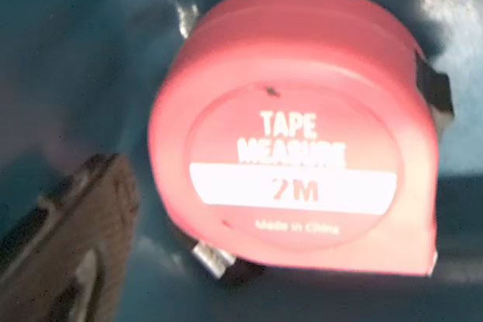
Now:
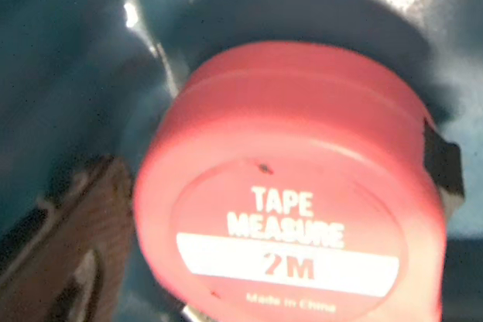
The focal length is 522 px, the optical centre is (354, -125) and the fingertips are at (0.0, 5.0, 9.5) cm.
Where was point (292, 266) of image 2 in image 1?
[298, 189]
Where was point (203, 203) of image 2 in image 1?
[215, 130]
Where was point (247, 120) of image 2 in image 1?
[255, 48]
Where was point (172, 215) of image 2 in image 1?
[186, 145]
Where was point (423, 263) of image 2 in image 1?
[418, 178]
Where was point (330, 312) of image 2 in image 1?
[334, 233]
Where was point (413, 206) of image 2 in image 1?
[408, 122]
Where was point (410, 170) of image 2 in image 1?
[404, 89]
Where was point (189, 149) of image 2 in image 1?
[202, 78]
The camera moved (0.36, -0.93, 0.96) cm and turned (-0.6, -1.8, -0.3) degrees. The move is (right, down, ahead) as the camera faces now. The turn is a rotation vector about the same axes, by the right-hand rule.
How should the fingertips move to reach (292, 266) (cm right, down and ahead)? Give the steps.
Same point in image 1: (298, 189)
Lens distortion: small
Corrected for the turn = (298, 189) rotated by (0.6, 1.8, 0.3) degrees = (313, 180)
Shift in y = 180 - 266 = -86 px
Pixels from centre = 180 - (-125) = 305 px
Depth = (focal length * move down - pixels from centre * move ahead) / shift = (522 * (-0.93) - 305 * 0.96) / (-86) = (-485.46 - 292.8) / (-86) = -778.26 / (-86) = 9.0 cm
Right of the camera: about -1.1 cm
Down from the camera: about 6.4 cm
From the fingertips = (right, down, depth) - fingertips = (-1.1, 6.4, 9.0) - (0.0, 5.0, 9.5) = (-1.1, 1.4, -0.5) cm
Between the fingers? yes
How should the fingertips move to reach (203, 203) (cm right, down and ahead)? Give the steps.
Same point in image 1: (215, 130)
Lens distortion: small
Corrected for the turn = (215, 130) rotated by (0.6, 1.8, 0.3) degrees = (232, 121)
Shift in y = 121 - 203 = -82 px
Pixels from centre = 121 - (-125) = 246 px
Depth = (focal length * move down - pixels from centre * move ahead) / shift = (522 * (-0.93) - 246 * 0.96) / (-82) = (-485.46 - 236.16) / (-82) = -721.62 / (-82) = 8.8 cm
Right of the camera: about -2.6 cm
Down from the camera: about 5.2 cm
From the fingertips = (right, down, depth) - fingertips = (-2.6, 5.2, 8.8) - (0.0, 5.0, 9.5) = (-2.6, 0.2, -0.7) cm
Between the fingers? maybe
